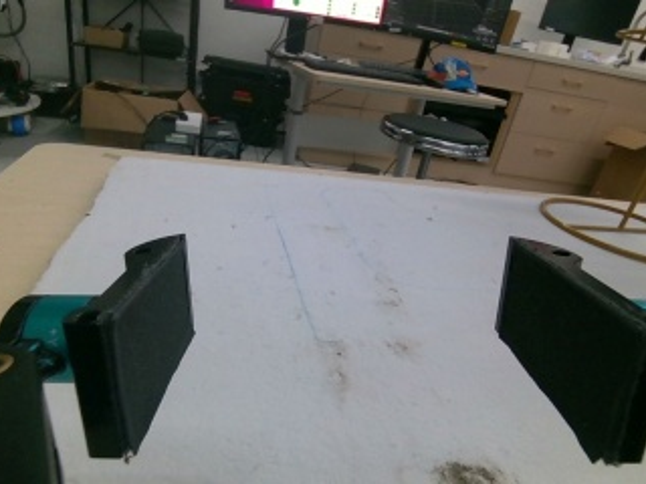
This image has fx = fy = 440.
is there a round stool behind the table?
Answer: yes, there's a round stool with a dark seat back there.
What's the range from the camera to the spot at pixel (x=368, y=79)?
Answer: 1.56 m.
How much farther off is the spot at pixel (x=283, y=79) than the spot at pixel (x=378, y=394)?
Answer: 2.26 m.
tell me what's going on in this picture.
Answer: two black gripper fingers are held over a table covered with a white sheet that has some dark smudges on it. a gold-coloured wire object sits at the right edge. behind the table there's a cluttered room with a desk, monitors, drawers and some boxes.
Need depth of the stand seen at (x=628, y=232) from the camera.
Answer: 0.49 m.
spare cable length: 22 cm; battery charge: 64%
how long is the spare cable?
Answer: the spare cable is 22 cm long.
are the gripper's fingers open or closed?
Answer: wide open
